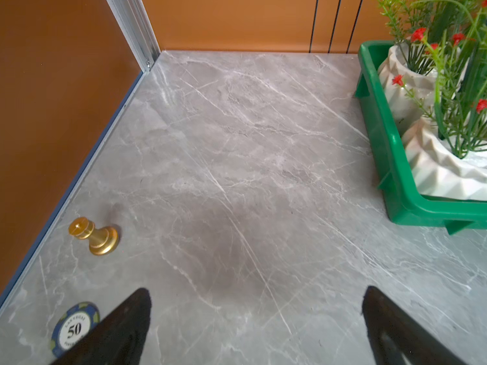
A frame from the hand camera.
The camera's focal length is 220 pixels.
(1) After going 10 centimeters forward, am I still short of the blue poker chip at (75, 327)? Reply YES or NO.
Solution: NO
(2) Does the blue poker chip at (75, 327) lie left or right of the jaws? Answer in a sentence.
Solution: Relative to the gripper, the blue poker chip at (75, 327) is on the left.
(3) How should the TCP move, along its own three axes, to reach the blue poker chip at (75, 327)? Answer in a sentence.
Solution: The fingertips will meet the blue poker chip at (75, 327) after a gripper-frame move of 16.6 centimeters left, 11.7 centimeters down and 5.6 centimeters forward.
